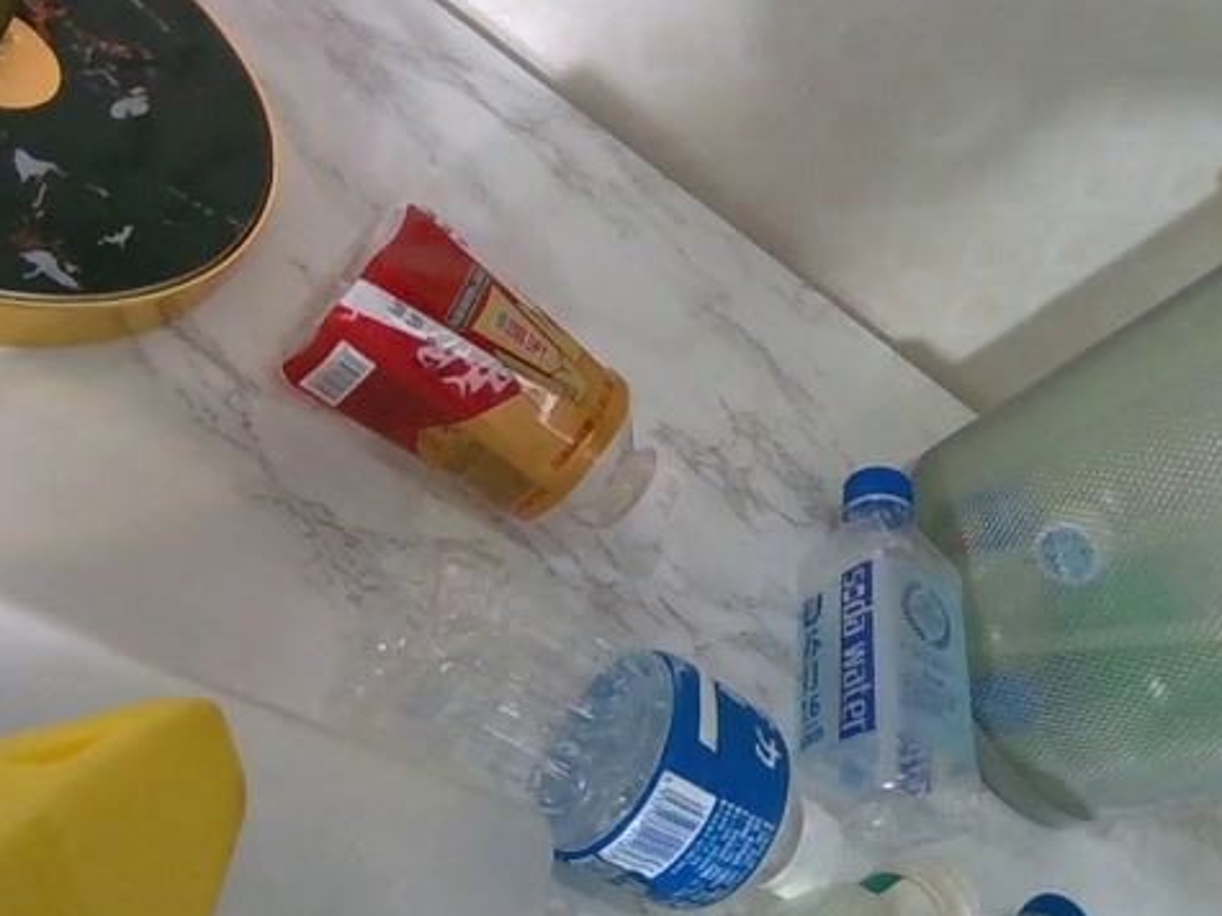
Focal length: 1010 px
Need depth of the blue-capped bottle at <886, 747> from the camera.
Depth: 35.6 cm.
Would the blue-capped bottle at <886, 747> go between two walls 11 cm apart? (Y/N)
Y
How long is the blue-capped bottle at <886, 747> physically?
That's around 16.3 cm.
